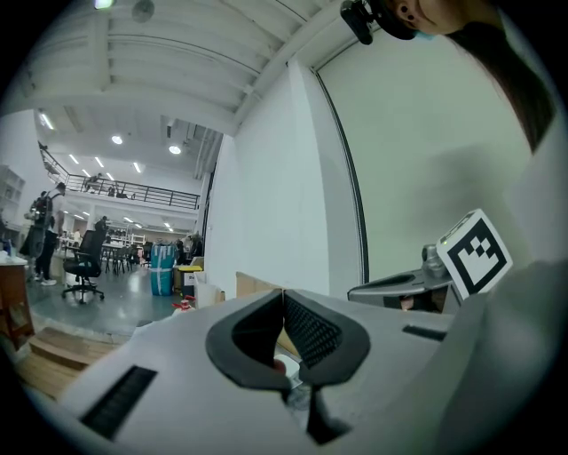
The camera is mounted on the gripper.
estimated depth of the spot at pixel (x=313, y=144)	42cm.
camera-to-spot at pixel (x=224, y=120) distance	144cm.
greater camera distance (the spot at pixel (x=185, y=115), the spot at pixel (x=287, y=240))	The spot at pixel (x=185, y=115).
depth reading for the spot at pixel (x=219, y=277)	123cm.
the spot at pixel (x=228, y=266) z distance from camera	102cm.
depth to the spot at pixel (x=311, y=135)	43cm.
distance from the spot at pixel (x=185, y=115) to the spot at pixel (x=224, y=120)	50cm.
